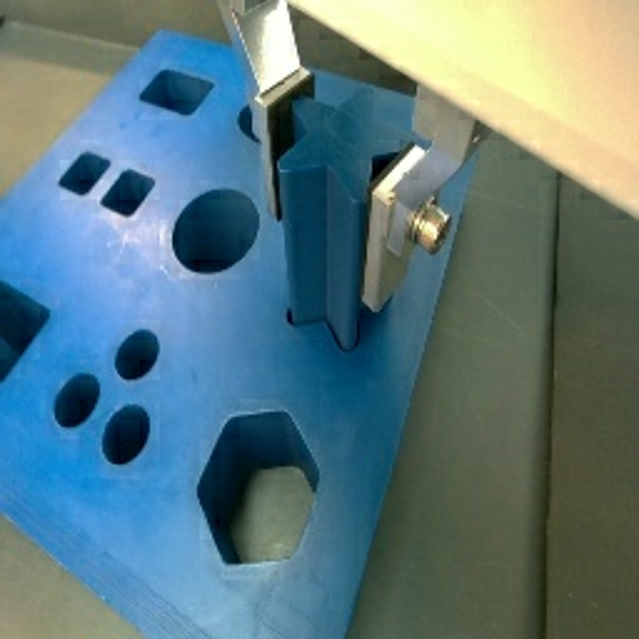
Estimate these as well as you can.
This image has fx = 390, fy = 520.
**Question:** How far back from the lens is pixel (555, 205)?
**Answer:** 0.252 m, roughly.

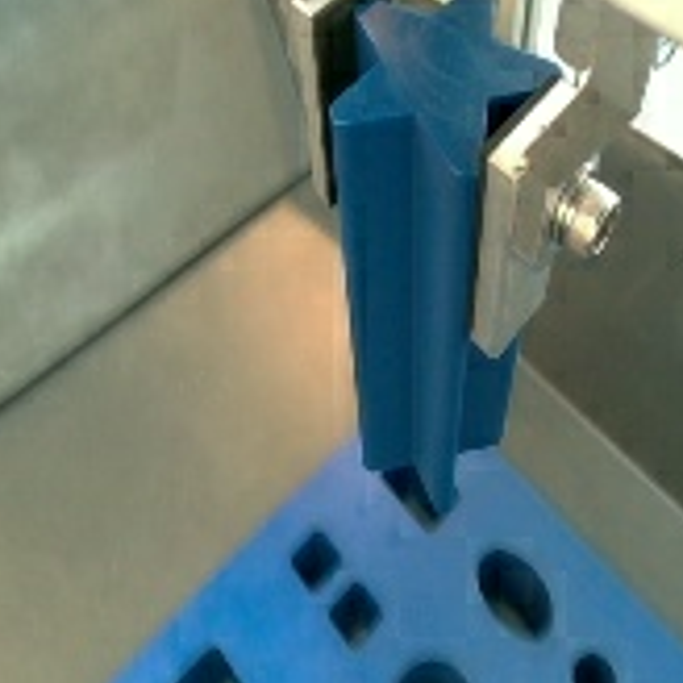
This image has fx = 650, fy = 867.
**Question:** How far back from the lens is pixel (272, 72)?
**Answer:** 0.574 m, roughly.

